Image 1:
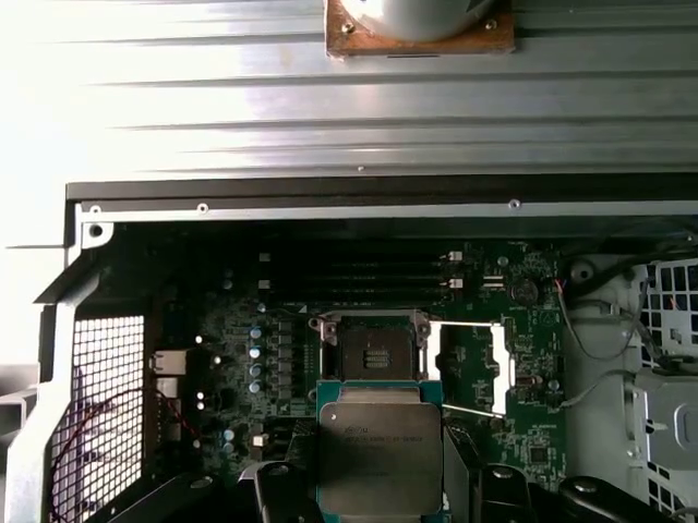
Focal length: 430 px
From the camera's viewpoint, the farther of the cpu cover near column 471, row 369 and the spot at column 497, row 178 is the cpu cover near column 471, row 369.
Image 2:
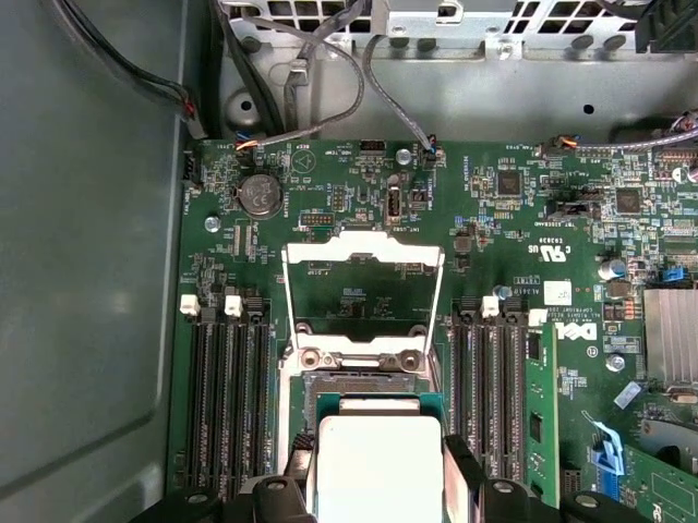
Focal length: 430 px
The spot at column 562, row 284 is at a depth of 8.1 inches.
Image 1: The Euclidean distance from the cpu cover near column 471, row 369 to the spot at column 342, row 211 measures 7.8 inches.
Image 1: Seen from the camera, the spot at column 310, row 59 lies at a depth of 14.5 inches.
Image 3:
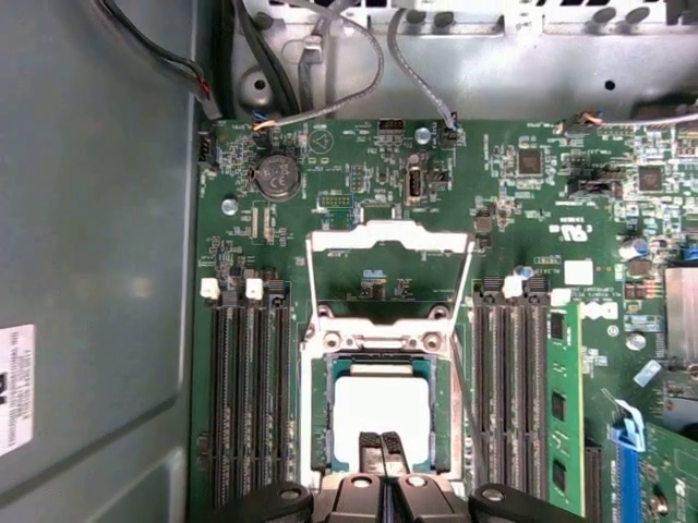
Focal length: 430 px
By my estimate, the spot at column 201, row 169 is 8.4 inches from the camera.
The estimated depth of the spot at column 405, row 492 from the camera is 4.0 inches.
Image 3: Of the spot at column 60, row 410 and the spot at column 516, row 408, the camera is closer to the spot at column 60, row 410.
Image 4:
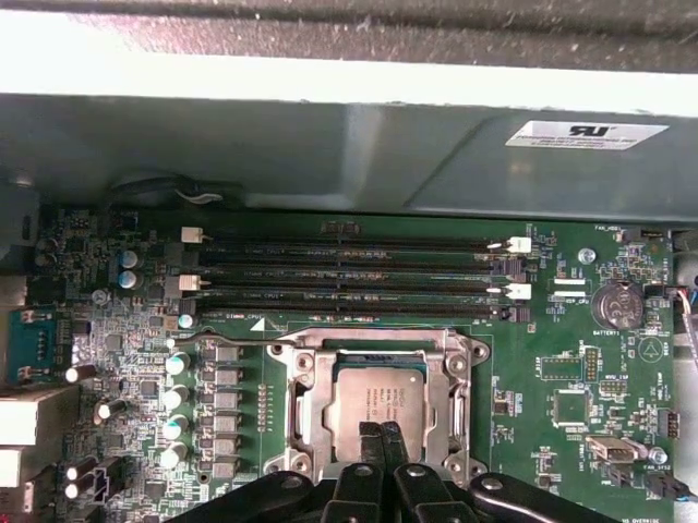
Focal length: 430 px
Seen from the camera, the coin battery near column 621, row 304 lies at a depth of 7.9 inches.
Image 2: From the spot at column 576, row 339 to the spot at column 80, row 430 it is 8.2 inches.
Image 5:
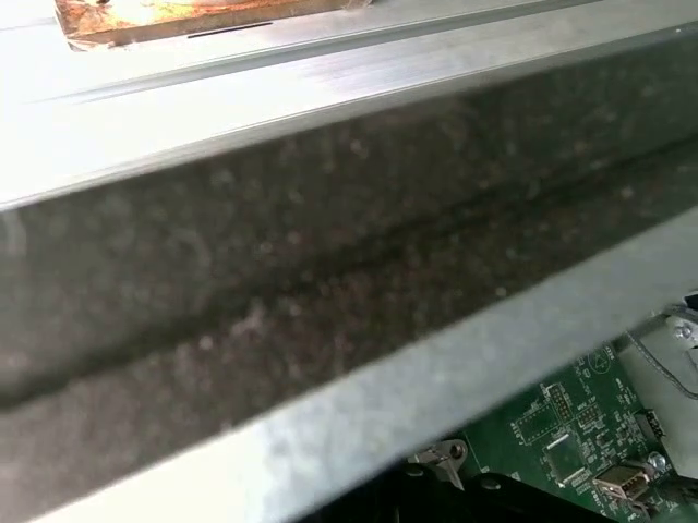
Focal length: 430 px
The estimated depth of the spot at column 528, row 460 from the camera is 7.1 inches.
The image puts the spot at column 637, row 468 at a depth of 7.1 inches.
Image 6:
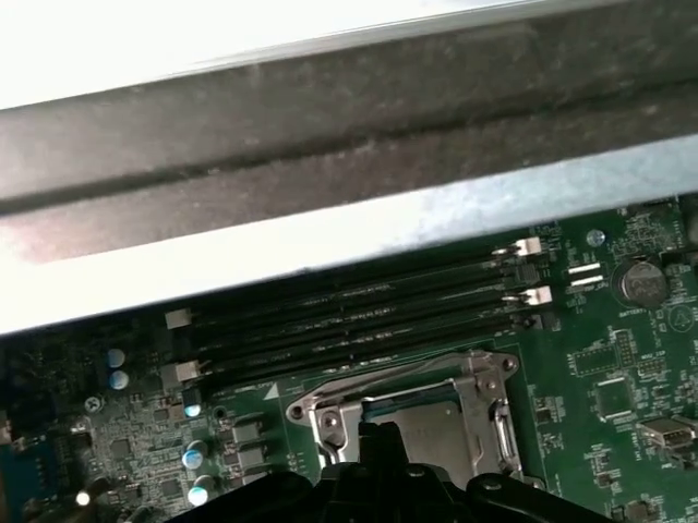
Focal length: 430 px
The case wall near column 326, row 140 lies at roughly 1.5 inches from the camera.
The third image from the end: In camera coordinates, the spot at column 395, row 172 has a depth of 5.4 inches.
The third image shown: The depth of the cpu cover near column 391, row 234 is 6.1 inches.
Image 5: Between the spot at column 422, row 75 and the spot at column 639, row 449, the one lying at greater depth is the spot at column 422, row 75.
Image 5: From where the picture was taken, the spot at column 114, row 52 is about 7.9 inches away.
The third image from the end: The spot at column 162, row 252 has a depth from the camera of 7.9 inches.
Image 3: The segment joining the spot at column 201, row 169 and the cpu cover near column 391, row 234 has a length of 4.5 inches.
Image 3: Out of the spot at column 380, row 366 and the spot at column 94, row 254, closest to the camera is the spot at column 94, row 254.
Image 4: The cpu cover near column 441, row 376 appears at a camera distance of 7.7 inches.
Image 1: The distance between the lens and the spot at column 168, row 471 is 12.6 inches.
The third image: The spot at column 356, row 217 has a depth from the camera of 8.3 inches.
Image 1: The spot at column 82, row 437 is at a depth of 9.2 inches.
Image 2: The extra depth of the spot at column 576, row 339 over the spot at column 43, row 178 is 3.1 inches.
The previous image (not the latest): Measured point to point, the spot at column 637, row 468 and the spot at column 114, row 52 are 11.8 inches apart.
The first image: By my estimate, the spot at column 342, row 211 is 7.5 inches from the camera.
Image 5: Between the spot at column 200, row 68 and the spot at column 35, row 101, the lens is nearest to the spot at column 35, row 101.
